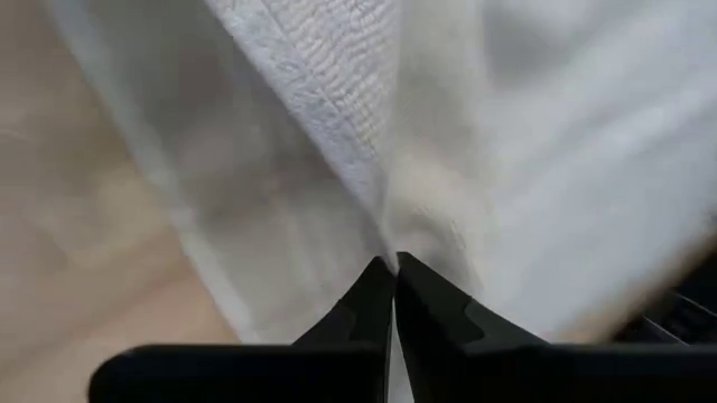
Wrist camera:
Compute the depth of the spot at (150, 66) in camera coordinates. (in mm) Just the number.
96
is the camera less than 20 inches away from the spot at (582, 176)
yes
